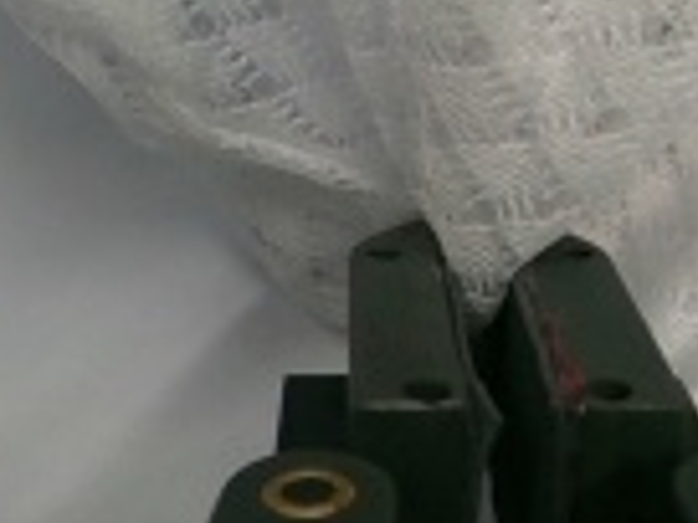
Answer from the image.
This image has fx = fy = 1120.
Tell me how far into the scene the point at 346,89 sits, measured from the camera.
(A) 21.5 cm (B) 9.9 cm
B
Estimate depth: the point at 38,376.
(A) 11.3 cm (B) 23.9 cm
A
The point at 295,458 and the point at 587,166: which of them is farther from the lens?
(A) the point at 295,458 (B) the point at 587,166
B
